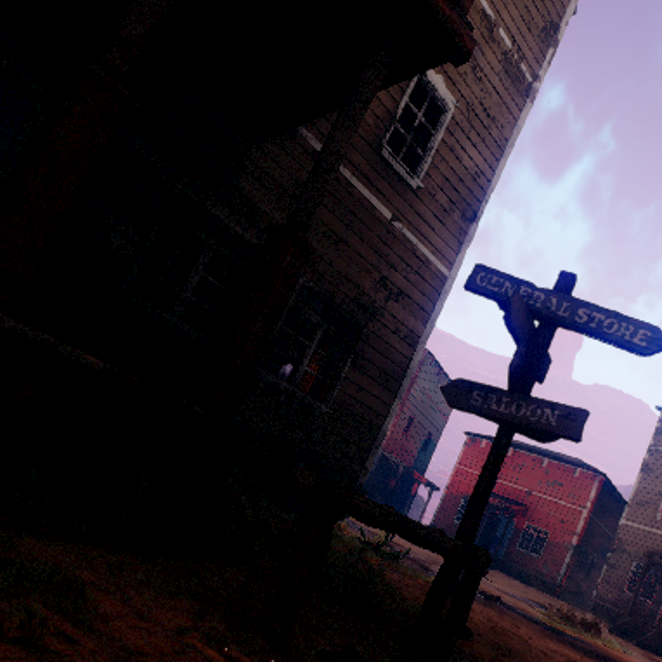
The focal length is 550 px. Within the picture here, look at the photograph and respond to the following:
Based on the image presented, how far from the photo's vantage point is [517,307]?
436cm

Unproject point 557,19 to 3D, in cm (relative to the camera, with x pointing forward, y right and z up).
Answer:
(1115, 425, 566)

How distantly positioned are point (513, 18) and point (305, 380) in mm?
7416

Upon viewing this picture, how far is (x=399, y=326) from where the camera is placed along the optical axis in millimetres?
9254

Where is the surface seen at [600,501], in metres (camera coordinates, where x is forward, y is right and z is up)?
(28.36, 14.64, -9.27)

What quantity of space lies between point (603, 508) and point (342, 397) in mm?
26822

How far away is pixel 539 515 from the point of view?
2827 centimetres

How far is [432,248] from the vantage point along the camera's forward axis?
9600 mm

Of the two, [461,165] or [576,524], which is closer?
[461,165]

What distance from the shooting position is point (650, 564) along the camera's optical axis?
21985 mm

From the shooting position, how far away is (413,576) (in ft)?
29.0

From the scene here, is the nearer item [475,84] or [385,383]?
[385,383]

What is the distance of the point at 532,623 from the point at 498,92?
1023 cm

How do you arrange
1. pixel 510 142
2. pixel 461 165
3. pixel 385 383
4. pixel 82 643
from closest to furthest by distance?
pixel 82 643 < pixel 385 383 < pixel 461 165 < pixel 510 142

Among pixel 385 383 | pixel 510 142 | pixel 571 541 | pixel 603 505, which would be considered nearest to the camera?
pixel 385 383

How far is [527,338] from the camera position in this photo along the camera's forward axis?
4.67 meters

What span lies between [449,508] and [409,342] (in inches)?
988

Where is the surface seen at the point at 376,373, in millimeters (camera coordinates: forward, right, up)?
(9017, 775, -738)

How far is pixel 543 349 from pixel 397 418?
99.4 feet

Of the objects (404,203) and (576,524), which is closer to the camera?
(404,203)

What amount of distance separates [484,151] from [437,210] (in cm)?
155

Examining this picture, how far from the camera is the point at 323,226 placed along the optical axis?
27.2 ft

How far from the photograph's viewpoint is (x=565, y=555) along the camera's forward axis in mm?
26530
